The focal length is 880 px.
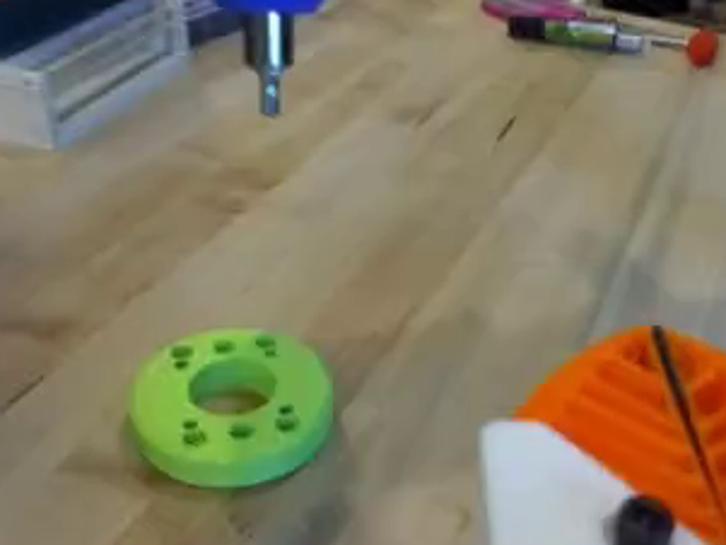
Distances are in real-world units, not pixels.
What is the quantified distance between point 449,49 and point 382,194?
0.924 feet

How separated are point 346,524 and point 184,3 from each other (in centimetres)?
53.8

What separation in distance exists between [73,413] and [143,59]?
0.371 m

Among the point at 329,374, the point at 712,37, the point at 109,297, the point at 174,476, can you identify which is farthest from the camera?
the point at 712,37

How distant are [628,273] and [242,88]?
1.161ft

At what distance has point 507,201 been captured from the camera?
58.4cm

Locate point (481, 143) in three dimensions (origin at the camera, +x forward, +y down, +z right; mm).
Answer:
(655, -96, 89)

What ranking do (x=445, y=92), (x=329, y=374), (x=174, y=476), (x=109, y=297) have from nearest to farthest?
(x=174, y=476)
(x=329, y=374)
(x=109, y=297)
(x=445, y=92)

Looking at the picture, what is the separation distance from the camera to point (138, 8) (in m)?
0.697

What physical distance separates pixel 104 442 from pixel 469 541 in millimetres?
164

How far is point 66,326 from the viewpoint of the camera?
458 mm

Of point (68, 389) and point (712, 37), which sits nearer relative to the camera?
point (68, 389)

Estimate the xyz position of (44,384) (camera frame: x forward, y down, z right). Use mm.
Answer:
(421, 53, -147)

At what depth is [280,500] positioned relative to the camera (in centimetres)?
36.5

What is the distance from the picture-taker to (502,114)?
69.9 cm

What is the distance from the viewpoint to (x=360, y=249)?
52.9 cm

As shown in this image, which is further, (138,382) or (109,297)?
(109,297)

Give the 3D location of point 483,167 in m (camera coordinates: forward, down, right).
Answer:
(0.623, -0.074, 0.086)

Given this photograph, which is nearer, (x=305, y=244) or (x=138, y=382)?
(x=138, y=382)

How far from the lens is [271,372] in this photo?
404 millimetres

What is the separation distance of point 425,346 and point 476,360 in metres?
0.028

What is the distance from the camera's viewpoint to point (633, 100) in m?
0.736

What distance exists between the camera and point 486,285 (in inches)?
19.76
